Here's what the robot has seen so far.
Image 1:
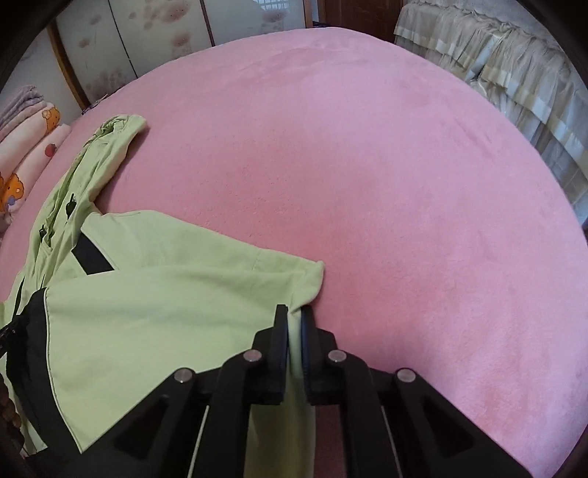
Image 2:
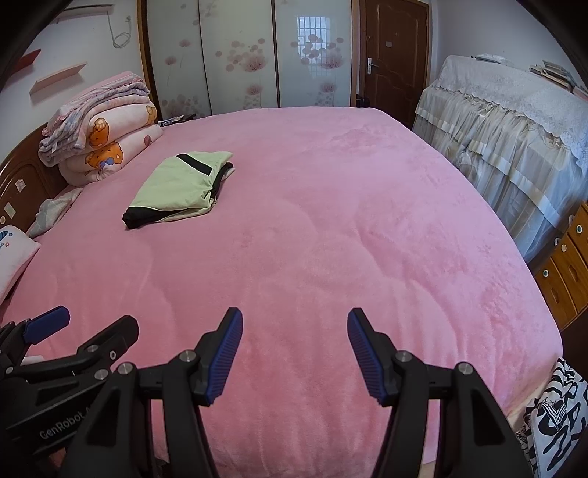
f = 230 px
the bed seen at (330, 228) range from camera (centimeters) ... 43.8
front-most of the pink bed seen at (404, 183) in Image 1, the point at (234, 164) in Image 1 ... pink bed seen at (404, 183) in Image 1
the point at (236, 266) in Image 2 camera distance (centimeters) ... 38.1
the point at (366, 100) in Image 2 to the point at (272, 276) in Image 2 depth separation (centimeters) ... 151.5
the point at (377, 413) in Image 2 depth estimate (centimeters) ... 21.0
